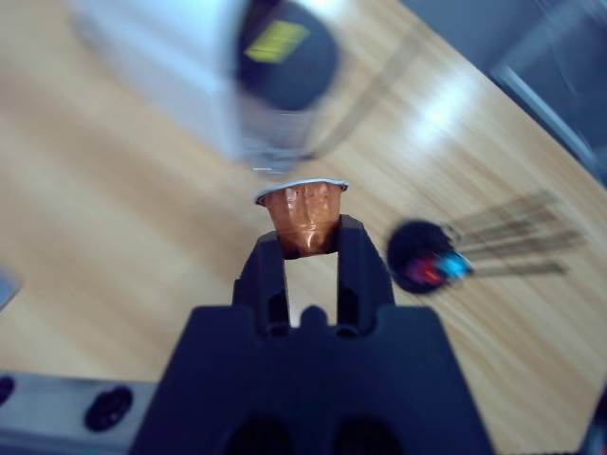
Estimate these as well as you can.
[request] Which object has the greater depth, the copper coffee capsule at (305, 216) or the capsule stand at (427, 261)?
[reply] I'd go with the capsule stand.
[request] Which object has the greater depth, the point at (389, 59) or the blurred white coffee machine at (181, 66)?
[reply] I'd go with the point at (389, 59).
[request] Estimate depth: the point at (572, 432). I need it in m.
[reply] Its depth is about 0.424 m.
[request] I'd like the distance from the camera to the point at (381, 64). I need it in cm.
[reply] Depth: 45.2 cm.
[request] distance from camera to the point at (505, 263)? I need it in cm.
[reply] Somewhere near 44.5 cm.
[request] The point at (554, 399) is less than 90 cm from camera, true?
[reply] Yes.
